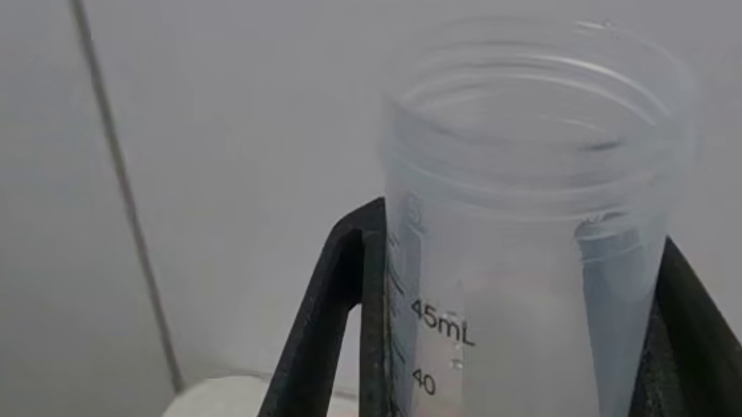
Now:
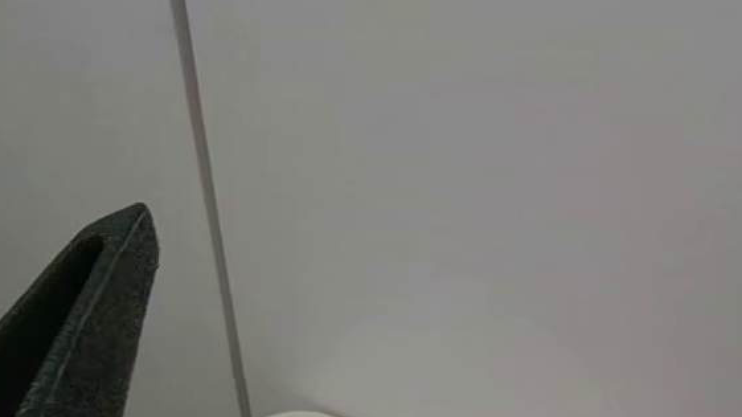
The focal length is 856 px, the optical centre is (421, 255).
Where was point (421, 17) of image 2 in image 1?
[278, 33]
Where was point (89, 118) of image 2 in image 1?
[12, 135]
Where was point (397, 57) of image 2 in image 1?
[264, 65]
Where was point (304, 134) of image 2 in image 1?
[198, 131]
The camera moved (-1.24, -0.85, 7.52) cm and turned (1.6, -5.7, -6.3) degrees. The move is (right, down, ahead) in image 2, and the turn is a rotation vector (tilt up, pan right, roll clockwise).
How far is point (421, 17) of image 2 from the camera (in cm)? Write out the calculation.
Same point in image 1: (278, 33)
Lens distortion: small
Without the rotation = (278, 33) rotated by (-1.6, 5.7, 6.3) degrees = (388, 51)
Shift in y = 51 - 17 = 34 px
Pixels from centre = 51 - 255 = -204 px
Depth = (focal length * move down - pixels from centre * move ahead) / shift = (856 * (-0.85) - (-204) * 7.52) / 34 = (-727.6 - (-1534.08)) / 34 = 806.48 / 34 = 23.7 cm
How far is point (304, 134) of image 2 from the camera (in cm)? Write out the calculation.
Same point in image 1: (198, 131)
Lens distortion: small
Without the rotation = (198, 131) rotated by (-1.6, 5.7, 6.3) degrees = (301, 139)
Shift in y = 139 - 134 = 5 px, too small to triangulate
Estimated depth: about 28.3 cm
